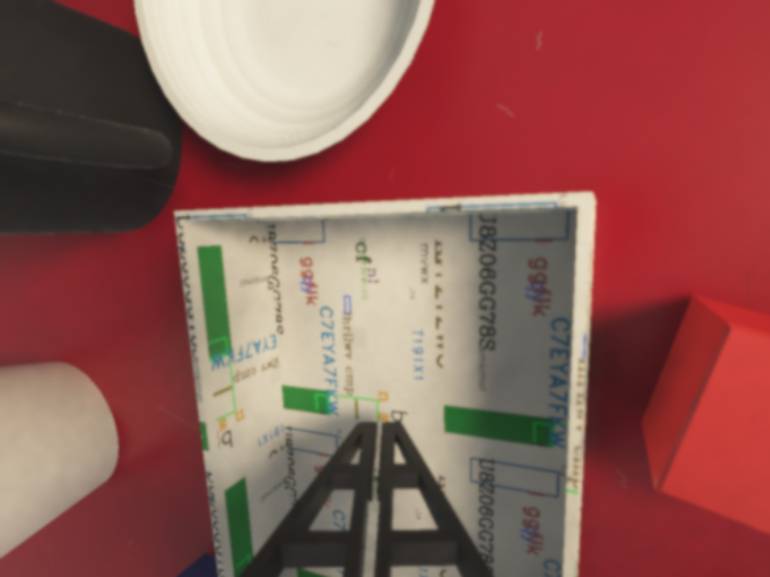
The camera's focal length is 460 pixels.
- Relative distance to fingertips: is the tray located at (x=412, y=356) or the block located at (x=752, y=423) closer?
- The tray, it's closer.
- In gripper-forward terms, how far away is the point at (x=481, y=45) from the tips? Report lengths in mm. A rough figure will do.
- 35 mm forward.
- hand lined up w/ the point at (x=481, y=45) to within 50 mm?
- no
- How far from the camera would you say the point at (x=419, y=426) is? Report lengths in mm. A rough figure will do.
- 144 mm from the camera.
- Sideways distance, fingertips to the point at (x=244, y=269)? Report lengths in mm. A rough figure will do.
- Maybe 42 mm left.
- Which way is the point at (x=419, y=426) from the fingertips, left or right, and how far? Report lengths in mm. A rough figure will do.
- 12 mm right, more or less.
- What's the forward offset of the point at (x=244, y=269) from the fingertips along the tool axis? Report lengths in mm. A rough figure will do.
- That'd be 31 mm.
